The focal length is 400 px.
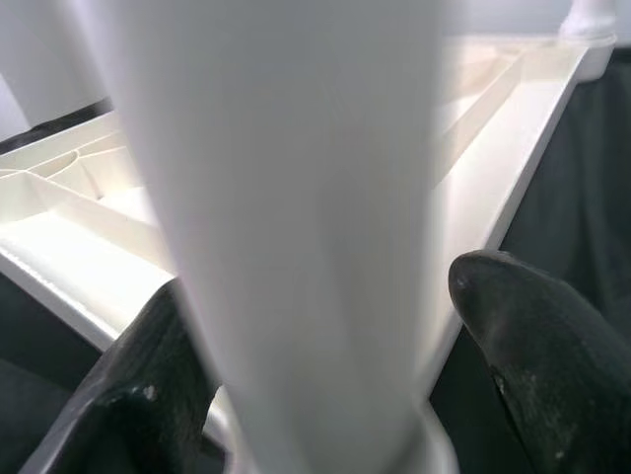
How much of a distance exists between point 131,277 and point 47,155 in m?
0.130

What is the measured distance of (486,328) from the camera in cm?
8.0

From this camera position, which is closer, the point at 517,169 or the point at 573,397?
the point at 573,397

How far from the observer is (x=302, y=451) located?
7.0cm

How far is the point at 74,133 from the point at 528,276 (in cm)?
27.3

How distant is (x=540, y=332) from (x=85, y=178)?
0.853ft

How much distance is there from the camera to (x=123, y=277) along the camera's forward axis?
0.554 feet

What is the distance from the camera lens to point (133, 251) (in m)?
0.185

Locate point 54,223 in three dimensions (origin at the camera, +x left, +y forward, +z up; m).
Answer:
(0.143, 0.218, 0.005)

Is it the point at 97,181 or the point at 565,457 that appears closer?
the point at 565,457

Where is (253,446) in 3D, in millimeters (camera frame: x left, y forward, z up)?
(11, 72, -39)

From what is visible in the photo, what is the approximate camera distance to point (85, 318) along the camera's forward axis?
0.458 ft

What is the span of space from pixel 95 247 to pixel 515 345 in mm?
190

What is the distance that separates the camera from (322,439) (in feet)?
0.230

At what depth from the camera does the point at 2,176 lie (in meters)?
0.222

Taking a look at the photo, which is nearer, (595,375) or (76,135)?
(595,375)

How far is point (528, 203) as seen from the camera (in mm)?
189

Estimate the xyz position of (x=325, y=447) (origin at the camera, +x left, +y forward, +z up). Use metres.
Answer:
(-0.002, 0.070, -0.038)

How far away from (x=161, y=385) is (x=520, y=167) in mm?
196

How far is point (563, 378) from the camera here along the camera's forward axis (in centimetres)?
6.0
